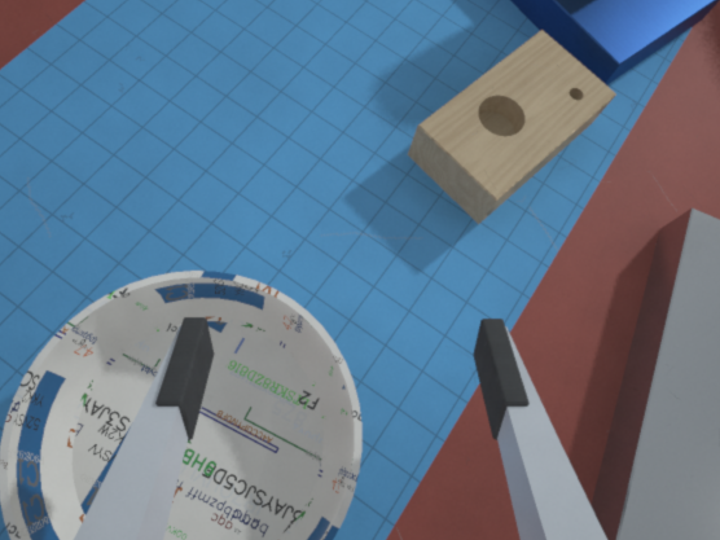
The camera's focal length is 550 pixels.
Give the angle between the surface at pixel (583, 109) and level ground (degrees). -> 1
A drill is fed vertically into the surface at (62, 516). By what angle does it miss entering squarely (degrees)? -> 59
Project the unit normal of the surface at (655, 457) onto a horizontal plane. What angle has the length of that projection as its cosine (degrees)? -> 90
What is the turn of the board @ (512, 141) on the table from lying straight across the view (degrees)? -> 43
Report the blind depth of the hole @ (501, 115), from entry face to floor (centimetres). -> 1.0
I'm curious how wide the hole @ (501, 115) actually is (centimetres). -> 1.7
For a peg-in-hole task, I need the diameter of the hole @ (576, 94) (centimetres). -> 0.6
